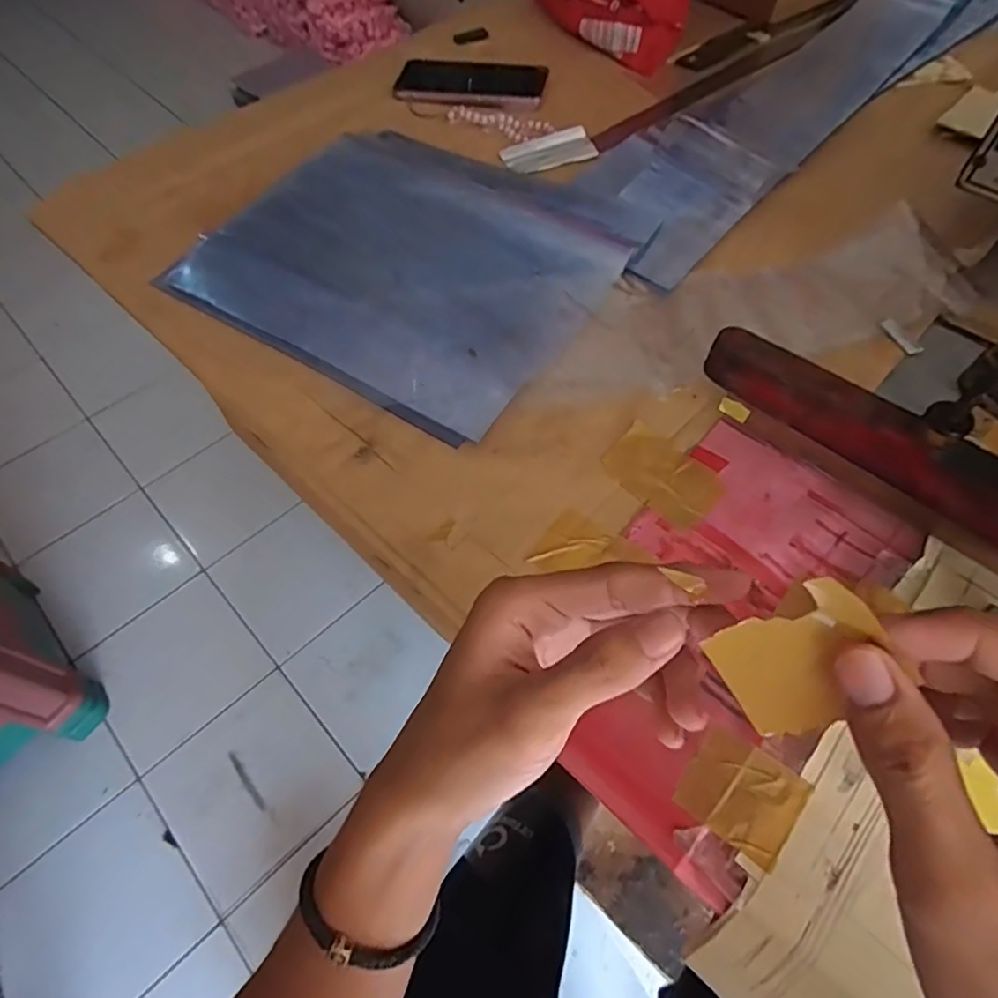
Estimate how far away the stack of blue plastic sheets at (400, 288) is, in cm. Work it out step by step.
Endpoints: (157, 285), (643, 231)
True size ~ 40.5 cm
Size in the image = sqrt((643 - 157)**2 + (285 - 231)**2) = 489 px
Focal length ~ 610 px
Depth = focal length * true size / size in the image = 610 * 40.5 / 489 = 50.5 cm
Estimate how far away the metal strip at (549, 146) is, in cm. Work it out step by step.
Endpoints: (502, 163), (591, 140)
True size ~ 9.1 cm
Size in the image = sqrt((591 - 502)**2 + (163 - 140)**2) = 92 px
Depth = focal length * true size / size in the image = 610 * 9.1 / 92 = 60.3 cm
